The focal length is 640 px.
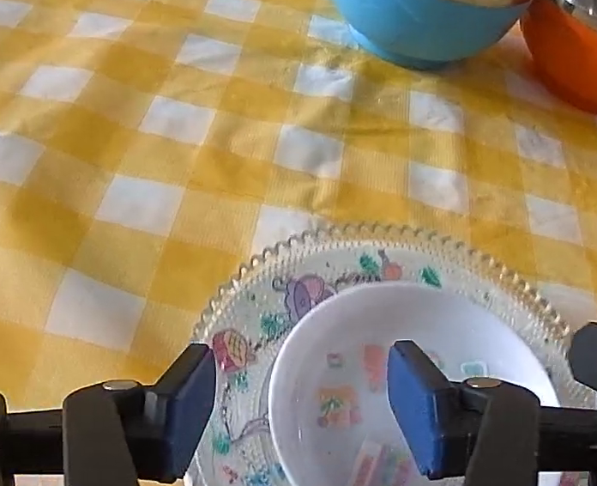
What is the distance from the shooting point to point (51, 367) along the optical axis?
0.20 meters

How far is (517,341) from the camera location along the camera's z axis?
21.7 cm

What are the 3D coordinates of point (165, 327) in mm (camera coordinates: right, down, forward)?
(-47, 30, 224)

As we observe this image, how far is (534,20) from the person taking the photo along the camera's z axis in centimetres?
35.3

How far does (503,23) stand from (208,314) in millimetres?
227

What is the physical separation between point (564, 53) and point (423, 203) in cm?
14.6

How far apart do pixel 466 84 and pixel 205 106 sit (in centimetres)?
16.0

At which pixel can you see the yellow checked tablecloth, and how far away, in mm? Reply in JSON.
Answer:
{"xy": [41, 148], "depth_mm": 259}

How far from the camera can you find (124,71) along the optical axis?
0.31 meters

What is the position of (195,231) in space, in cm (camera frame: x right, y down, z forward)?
(-4.1, -0.4, 25.5)

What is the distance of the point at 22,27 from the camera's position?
319 millimetres

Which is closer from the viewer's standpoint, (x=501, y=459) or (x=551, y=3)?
(x=501, y=459)

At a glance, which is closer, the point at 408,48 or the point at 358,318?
the point at 358,318

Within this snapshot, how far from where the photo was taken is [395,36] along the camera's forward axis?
0.33 metres

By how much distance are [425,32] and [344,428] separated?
217mm

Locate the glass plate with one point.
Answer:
[292,267]

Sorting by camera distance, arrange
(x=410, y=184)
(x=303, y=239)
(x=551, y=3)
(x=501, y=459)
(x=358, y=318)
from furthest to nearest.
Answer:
(x=551, y=3) → (x=410, y=184) → (x=303, y=239) → (x=358, y=318) → (x=501, y=459)

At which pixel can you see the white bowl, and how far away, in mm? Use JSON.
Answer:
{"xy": [341, 406], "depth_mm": 200}

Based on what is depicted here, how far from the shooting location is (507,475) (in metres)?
0.07

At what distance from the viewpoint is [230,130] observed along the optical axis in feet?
0.97
